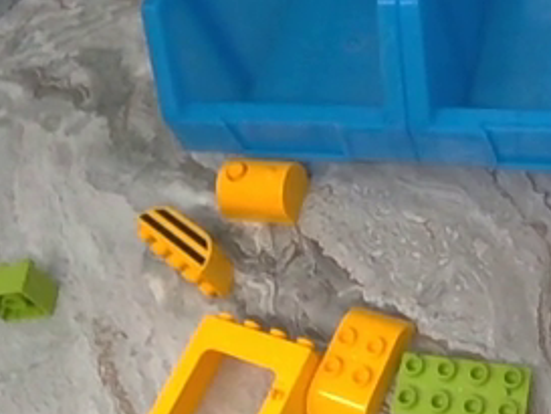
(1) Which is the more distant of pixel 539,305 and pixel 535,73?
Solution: pixel 535,73
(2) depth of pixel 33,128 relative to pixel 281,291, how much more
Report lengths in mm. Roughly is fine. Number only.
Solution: 156
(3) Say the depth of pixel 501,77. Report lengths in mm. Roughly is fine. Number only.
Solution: 465
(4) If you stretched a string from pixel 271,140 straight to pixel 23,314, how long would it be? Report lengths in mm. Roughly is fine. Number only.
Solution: 182
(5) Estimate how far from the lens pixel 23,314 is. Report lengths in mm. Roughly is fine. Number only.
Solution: 499
